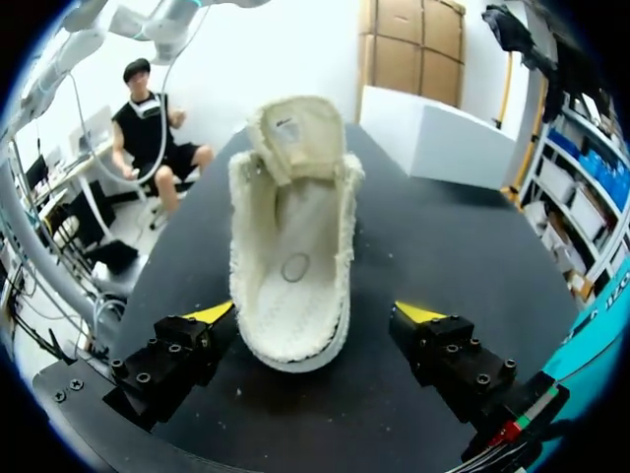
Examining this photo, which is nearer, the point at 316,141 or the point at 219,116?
the point at 316,141

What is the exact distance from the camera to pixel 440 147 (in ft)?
0.99

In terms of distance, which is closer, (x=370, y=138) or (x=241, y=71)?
(x=370, y=138)

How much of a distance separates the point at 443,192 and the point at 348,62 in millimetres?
1319

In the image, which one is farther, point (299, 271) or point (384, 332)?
point (299, 271)

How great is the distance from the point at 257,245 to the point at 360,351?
0.11 meters

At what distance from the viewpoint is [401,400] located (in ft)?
0.34

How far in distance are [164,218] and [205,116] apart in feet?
2.93

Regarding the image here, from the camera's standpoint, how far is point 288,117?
6.54 inches

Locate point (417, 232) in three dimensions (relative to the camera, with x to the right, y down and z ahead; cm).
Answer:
(12.6, -0.2, 23.7)

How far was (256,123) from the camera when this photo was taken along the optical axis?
0.464 ft

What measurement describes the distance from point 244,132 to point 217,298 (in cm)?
53.3

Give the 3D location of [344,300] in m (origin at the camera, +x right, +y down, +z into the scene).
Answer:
(0.017, 0.040, 0.121)

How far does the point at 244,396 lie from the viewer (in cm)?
10.7

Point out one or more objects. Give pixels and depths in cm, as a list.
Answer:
- shoe (291,266): 17.8 cm

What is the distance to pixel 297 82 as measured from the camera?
1.15 m

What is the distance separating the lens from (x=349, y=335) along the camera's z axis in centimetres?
14.7

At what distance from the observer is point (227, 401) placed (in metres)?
0.10
